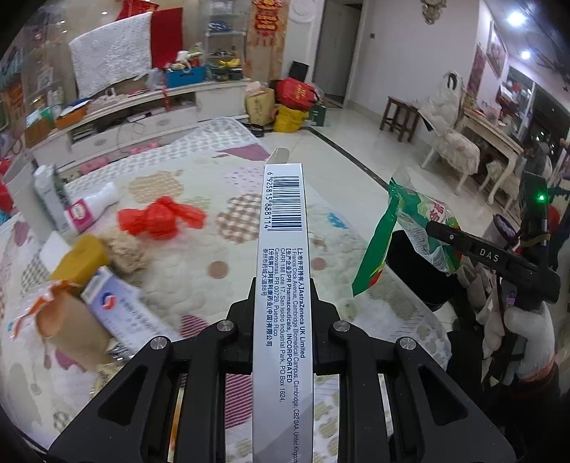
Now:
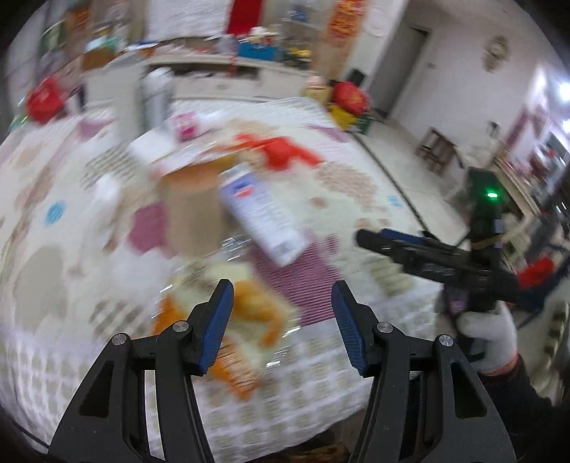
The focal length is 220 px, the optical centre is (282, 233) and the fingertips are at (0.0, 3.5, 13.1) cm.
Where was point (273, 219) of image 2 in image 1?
[144, 327]
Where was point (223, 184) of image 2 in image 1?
[91, 298]
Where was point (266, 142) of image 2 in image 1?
[142, 215]
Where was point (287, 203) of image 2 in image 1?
[179, 283]
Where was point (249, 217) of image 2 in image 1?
[121, 329]
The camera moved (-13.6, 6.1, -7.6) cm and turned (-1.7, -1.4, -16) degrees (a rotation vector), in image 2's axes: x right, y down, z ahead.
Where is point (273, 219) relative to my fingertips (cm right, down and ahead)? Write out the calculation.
In image 1: (144, 327)
Lens distortion: too large to triangulate
Estimated depth: about 24.3 cm
Right of the camera = (x - centre x) * depth / focal length = (273 - 282) * 24.3 / 220 = -1.0 cm
Down from the camera = (y - centre y) * depth / focal length = (219 - 233) * 24.3 / 220 = -1.5 cm
From the fingertips = (right, down, depth) - fingertips = (-1.0, -1.5, 24.3) - (0.0, 3.5, 13.1) = (-1.0, -5.0, 11.2) cm
Would closing now pinch that exact spot? no
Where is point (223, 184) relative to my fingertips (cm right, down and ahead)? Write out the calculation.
In image 1: (91, 298)
Lens distortion: too large to triangulate
Estimated depth: about 23.5 cm
Right of the camera: about -6.6 cm
Down from the camera: about -5.4 cm
From the fingertips = (right, down, depth) - fingertips = (-6.6, -5.4, 23.5) - (0.0, 3.5, 13.1) = (-6.6, -8.9, 10.4) cm
Would closing now pinch that exact spot? no
